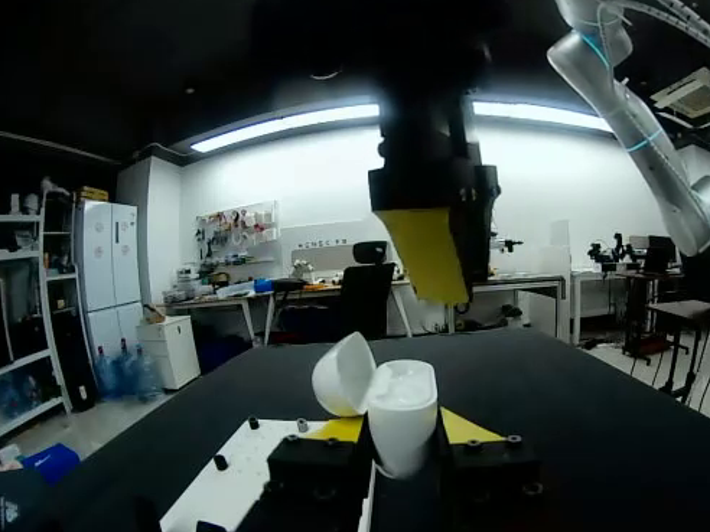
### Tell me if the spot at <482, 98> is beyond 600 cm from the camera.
no

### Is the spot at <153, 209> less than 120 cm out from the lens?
no

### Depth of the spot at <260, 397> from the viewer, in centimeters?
40 cm

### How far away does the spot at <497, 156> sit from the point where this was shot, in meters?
2.92 m

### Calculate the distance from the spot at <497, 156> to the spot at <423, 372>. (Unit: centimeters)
341 cm

